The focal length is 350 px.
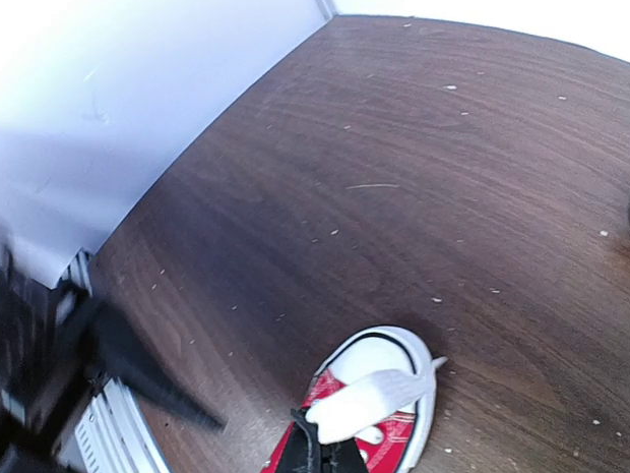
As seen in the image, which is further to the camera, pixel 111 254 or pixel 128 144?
pixel 128 144

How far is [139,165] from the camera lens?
0.56m

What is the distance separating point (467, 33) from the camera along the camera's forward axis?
42.8 centimetres

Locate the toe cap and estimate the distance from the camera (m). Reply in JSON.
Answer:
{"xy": [377, 360], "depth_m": 0.210}

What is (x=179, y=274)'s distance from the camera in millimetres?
398

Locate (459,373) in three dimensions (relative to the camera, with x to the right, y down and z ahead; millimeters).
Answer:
(105, 100, 222)

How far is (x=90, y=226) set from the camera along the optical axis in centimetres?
54.7

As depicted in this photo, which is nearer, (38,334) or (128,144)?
(38,334)

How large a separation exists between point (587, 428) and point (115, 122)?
0.71m

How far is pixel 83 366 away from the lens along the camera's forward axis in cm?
12.0

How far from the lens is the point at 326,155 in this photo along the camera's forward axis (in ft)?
1.31

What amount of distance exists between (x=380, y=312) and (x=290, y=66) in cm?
48.3

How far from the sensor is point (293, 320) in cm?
30.4

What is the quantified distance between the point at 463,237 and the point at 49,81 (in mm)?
614

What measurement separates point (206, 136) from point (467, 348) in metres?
0.51

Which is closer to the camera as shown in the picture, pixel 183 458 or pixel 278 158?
pixel 183 458

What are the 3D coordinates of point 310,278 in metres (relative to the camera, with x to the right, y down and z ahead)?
(-0.004, 0.039, 0.320)

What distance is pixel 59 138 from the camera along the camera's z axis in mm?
449
